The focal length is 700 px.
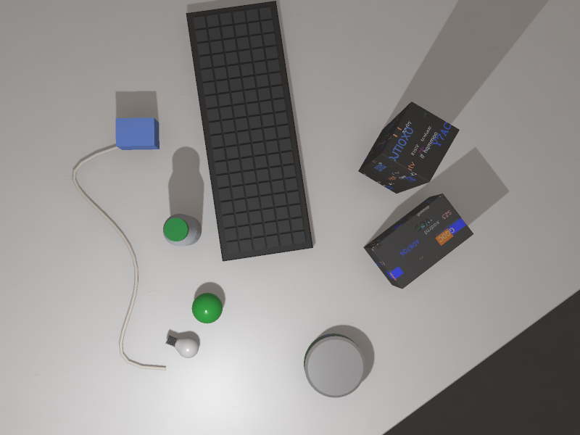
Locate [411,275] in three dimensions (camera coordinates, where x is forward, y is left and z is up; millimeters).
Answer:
(923, -161, -76)

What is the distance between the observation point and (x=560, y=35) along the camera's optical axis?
1.020m

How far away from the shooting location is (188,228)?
88.7 centimetres

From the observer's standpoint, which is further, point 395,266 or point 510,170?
point 510,170

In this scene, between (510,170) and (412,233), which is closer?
(412,233)

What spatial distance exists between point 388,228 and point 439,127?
23.7cm

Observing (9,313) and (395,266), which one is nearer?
(395,266)

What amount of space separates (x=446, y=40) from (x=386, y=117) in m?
0.145

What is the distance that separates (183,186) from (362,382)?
380 millimetres

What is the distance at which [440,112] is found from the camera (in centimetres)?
101.1

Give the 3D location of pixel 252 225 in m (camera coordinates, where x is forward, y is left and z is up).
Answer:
(0.985, 0.053, -0.011)

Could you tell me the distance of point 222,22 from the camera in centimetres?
98.9

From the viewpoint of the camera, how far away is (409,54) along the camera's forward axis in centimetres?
101.3

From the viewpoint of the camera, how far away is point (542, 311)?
1.007 meters

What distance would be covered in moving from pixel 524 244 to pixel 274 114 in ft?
1.337

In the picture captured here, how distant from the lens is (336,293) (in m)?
0.999

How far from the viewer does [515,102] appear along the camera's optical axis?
3.330ft
